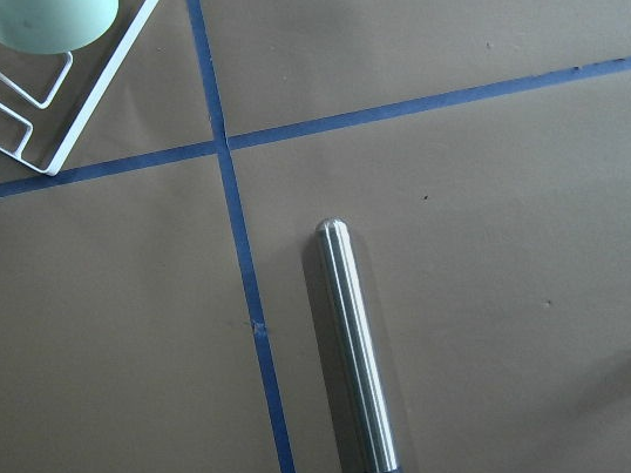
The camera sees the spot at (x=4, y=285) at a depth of 377 mm.
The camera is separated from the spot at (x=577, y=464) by 386 mm.
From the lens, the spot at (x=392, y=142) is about 396 mm away.
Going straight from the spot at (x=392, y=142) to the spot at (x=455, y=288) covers 113 mm.
